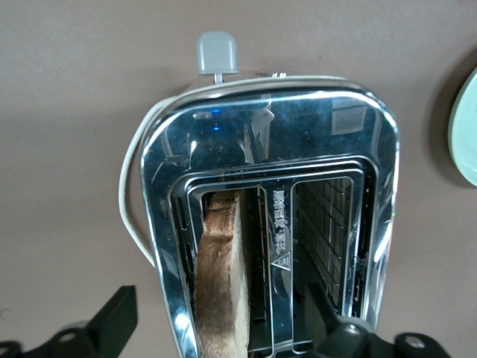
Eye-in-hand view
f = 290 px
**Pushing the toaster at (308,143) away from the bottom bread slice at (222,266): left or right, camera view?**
Right

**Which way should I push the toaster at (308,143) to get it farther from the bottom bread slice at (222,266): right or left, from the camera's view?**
Right

